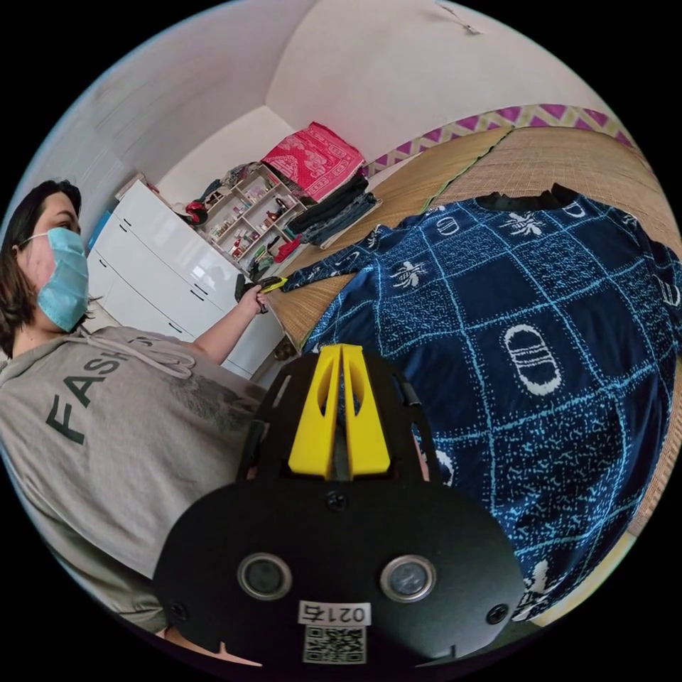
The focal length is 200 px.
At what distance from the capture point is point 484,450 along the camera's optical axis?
0.19 meters

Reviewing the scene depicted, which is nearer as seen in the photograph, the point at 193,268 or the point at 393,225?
the point at 393,225

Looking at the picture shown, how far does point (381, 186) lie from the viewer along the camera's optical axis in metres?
1.40

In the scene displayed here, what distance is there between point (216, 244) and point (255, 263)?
80.4 centimetres

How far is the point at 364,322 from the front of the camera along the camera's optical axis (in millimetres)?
470

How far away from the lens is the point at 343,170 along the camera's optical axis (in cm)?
255.0

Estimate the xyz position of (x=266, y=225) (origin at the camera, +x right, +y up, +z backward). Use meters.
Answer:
(-1.346, 2.131, -2.994)

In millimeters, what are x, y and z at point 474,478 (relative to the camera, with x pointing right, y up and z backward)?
(161, -159, -179)

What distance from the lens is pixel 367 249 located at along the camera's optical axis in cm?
70.2

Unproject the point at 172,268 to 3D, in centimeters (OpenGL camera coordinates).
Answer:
(-245.1, 112.3, -212.8)

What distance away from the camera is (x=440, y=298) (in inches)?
14.69

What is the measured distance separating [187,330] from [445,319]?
343.7cm

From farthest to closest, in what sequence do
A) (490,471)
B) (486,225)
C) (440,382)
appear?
(486,225) → (440,382) → (490,471)

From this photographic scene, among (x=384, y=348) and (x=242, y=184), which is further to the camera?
(x=242, y=184)

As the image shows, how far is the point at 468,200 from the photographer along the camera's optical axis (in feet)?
1.57

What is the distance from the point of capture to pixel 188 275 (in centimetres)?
230.6

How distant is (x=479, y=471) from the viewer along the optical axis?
0.18 meters

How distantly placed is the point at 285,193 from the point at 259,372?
327.0 centimetres

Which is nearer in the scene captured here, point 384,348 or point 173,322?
point 384,348

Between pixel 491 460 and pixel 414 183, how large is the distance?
1342mm

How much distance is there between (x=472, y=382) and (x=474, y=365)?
0.083 ft

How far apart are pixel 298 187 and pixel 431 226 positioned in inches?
127.29

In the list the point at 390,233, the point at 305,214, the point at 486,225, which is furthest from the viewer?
the point at 305,214
